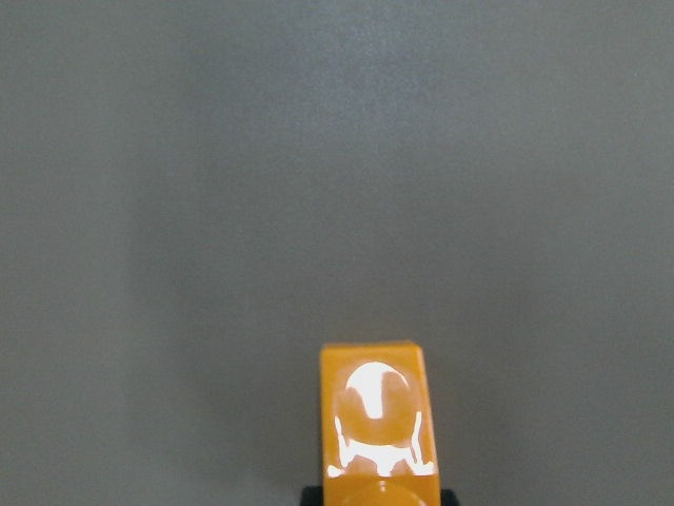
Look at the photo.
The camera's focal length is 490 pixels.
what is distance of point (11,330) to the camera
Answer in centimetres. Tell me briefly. That's 17.1 cm.
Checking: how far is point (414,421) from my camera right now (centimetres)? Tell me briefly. 13.5 cm or so.
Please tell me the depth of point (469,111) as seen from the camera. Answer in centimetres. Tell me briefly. Roughly 17.7 cm from the viewpoint.
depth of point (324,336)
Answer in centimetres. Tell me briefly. It's about 17.0 cm away.
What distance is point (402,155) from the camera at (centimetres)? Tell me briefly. Its depth is about 17.6 cm.
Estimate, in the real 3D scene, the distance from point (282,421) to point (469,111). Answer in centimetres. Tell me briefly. My estimate is 12.8 cm.
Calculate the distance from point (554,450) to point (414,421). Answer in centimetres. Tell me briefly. It's about 6.5 cm.
